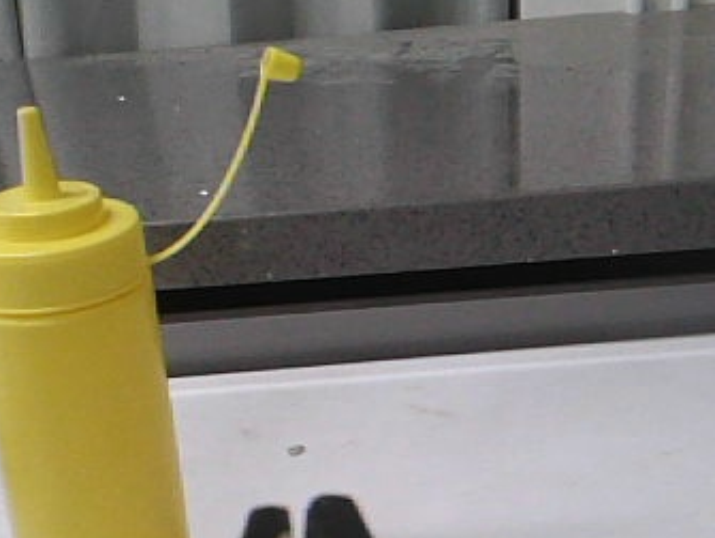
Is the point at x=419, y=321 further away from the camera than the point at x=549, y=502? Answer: Yes.
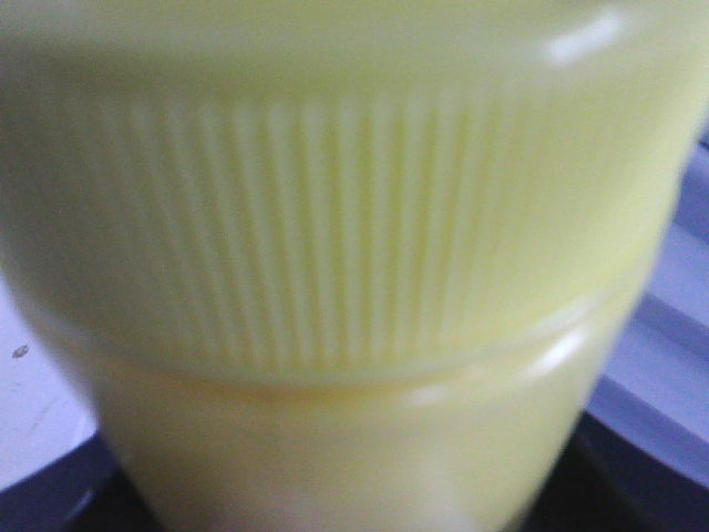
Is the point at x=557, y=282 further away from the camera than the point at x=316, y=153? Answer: Yes.
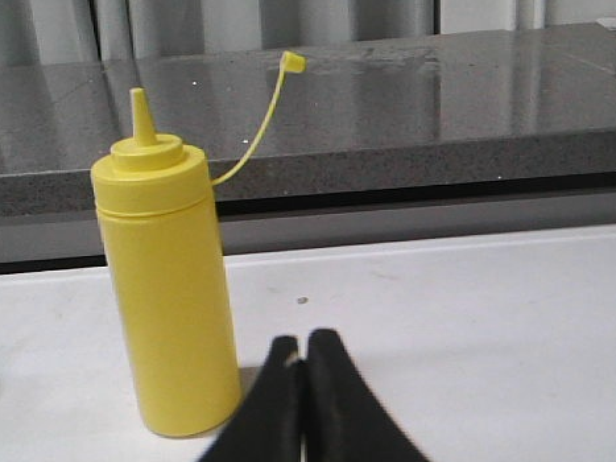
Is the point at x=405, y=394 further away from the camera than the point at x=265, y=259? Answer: No.
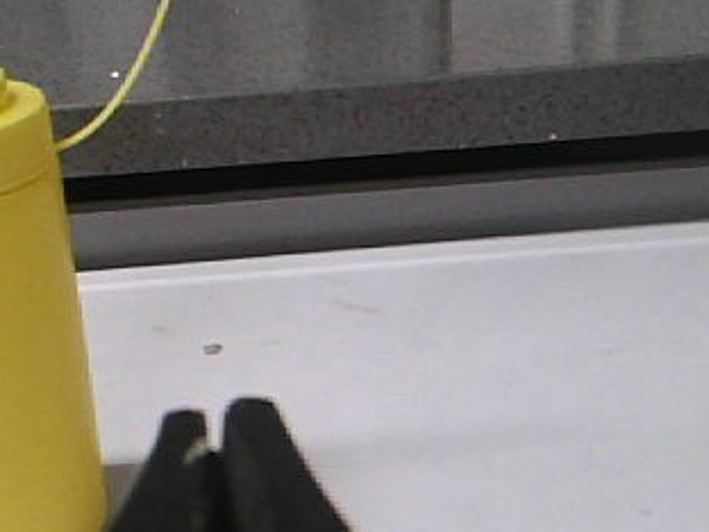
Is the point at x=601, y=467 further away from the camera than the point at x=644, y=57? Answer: No.
